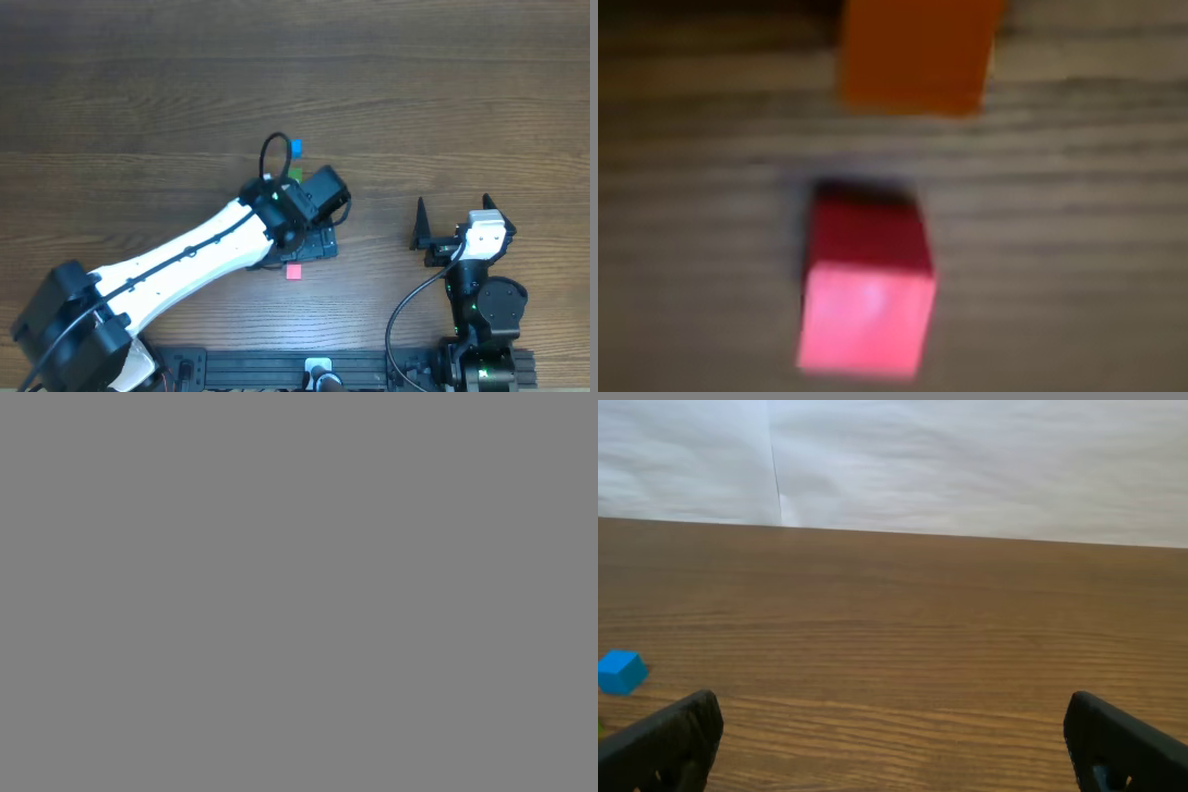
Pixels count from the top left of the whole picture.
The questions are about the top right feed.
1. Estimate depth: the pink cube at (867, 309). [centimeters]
14.5 centimeters from the camera.
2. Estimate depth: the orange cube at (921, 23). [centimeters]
12.3 centimeters from the camera.
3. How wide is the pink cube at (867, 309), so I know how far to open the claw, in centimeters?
2.6 centimeters, roughly.
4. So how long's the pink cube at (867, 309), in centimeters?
It measures roughly 4.1 centimeters.
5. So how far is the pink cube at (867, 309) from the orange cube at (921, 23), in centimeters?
Approximately 5.9 centimeters.
